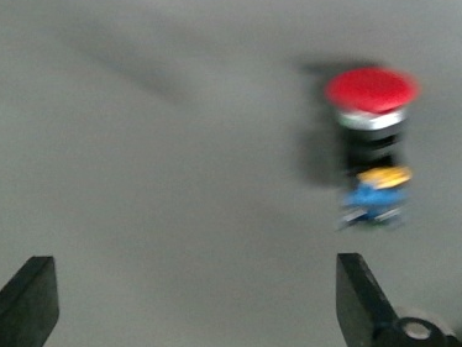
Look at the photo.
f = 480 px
State the gripper-frame displacement from the fingertips to the red button.
[1] 7.8 cm left, 6.4 cm up and 6.1 cm forward
[2] 7.8 cm right, 6.4 cm down and 6.1 cm forward
[3] 7.8 cm left, 6.4 cm down and 6.1 cm forward
[4] 7.8 cm right, 6.4 cm up and 6.1 cm forward
[4]

